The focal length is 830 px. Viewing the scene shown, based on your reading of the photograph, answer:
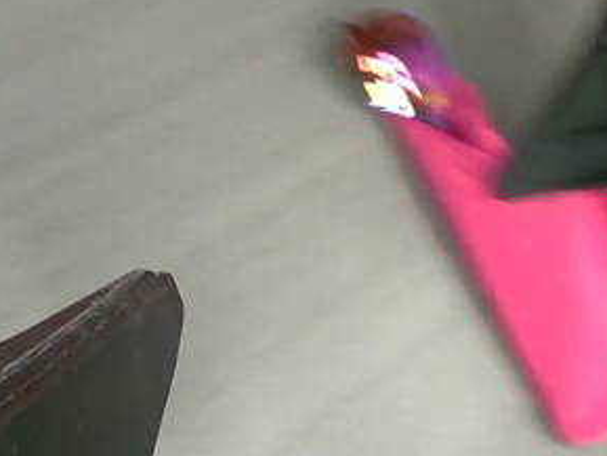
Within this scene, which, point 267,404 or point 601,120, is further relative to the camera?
point 267,404

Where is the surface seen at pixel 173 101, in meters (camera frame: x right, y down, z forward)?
(-0.055, -0.054, 0.365)

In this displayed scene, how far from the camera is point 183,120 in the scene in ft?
1.198

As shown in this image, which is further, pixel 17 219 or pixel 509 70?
pixel 509 70

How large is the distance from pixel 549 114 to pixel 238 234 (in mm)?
143

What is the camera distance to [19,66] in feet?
1.147

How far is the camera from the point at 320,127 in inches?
15.08

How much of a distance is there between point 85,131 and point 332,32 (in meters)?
0.122

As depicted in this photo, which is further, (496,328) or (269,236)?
(496,328)

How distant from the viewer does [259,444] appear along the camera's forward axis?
355 mm

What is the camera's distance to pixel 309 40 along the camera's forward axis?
0.388 m

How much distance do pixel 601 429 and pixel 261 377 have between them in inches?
6.72

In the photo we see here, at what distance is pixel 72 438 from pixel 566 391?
0.316 metres

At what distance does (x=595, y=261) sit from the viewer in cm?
36.8

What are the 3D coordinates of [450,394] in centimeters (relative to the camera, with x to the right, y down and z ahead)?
(6.9, 7.8, 38.4)

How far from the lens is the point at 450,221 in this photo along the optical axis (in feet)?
1.296

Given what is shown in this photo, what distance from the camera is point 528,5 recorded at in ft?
1.406

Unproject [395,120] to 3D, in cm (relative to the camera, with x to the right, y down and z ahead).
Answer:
(4.4, -5.1, 38.9)

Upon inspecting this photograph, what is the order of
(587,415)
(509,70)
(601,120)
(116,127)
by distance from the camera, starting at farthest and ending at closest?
1. (509,70)
2. (587,415)
3. (116,127)
4. (601,120)

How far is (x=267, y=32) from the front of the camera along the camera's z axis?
0.383 meters

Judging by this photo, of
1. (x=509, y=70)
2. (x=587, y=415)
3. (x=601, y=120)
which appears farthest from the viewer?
(x=509, y=70)

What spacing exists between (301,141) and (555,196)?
0.118 metres

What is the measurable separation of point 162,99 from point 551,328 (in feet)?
0.670
